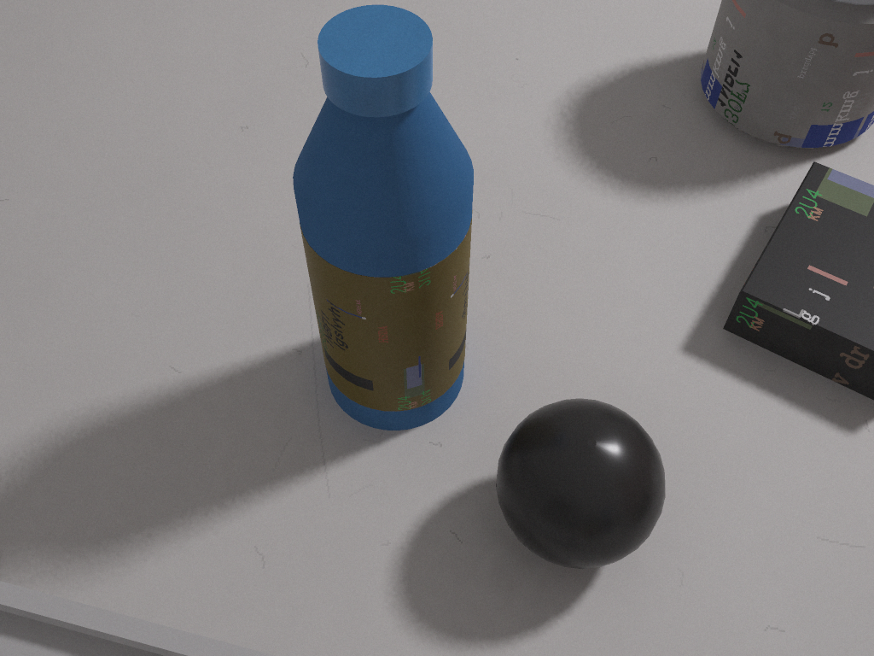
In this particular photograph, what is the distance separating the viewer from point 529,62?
0.478 metres

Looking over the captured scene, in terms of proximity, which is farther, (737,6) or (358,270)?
(737,6)

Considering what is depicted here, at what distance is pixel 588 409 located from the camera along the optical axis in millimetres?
295

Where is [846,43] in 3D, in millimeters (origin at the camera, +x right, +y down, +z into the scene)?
(174, -121, 384)

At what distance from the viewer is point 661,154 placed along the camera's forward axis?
0.438 metres

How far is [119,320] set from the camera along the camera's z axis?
38.0 cm

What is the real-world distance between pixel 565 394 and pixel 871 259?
13.6 cm

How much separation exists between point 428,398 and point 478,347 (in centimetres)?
4.5

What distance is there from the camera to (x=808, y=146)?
0.432m

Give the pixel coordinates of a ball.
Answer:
(580,483)

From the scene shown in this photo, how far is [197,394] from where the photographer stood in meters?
0.359

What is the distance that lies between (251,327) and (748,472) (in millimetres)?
207

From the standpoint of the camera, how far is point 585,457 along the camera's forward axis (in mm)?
281

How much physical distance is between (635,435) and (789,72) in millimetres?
208

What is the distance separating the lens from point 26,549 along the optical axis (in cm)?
32.2

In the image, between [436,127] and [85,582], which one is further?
[85,582]

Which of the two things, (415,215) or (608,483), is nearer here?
(415,215)

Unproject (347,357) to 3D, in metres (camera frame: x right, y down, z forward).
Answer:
(-0.031, 0.010, 0.316)
